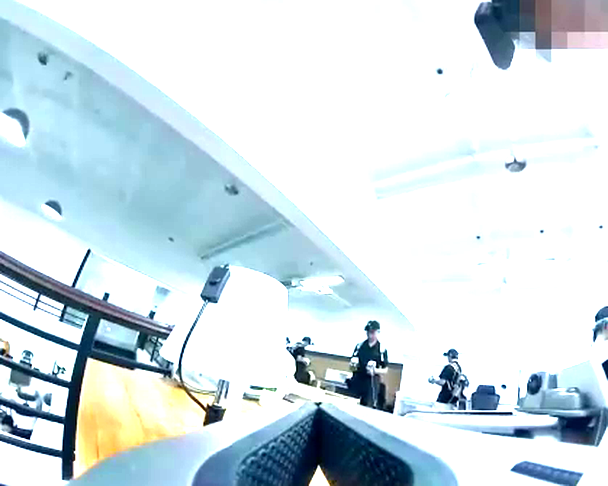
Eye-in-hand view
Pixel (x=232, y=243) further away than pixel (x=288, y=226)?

yes

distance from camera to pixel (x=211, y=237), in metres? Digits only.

3.92

